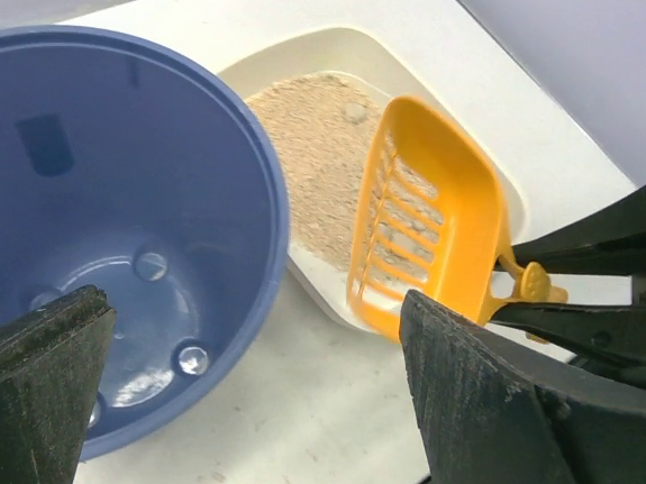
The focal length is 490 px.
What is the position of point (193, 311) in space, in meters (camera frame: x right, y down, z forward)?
(-0.134, 0.072, 0.490)

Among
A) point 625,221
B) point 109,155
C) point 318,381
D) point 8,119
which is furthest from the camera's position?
point 318,381

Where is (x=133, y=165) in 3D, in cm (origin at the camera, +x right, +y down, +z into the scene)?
(-15.5, -6.2, 38.0)

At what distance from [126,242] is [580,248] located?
0.407m

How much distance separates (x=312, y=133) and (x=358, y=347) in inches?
10.54

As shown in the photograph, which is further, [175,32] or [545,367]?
[175,32]

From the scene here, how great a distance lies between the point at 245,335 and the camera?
228 mm

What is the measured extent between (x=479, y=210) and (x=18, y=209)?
0.348m

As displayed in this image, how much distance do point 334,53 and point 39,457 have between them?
2.032ft

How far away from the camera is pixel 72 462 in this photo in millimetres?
115

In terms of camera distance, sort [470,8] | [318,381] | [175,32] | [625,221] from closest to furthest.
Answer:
1. [625,221]
2. [318,381]
3. [175,32]
4. [470,8]

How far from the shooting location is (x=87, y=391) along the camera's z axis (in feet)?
0.406

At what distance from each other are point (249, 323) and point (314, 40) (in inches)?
18.86

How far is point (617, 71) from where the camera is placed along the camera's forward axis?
73.4 cm

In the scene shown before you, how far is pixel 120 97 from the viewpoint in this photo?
31.9cm

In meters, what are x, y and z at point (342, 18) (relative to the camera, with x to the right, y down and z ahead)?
(0.027, -0.335, 0.734)

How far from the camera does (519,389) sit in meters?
0.081

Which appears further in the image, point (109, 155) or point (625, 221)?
point (109, 155)

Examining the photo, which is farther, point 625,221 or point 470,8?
point 470,8

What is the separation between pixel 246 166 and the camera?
29.4 centimetres

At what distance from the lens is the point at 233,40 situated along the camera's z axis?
66.6cm

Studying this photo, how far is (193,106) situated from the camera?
30.2 centimetres

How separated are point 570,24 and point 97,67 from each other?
715 mm
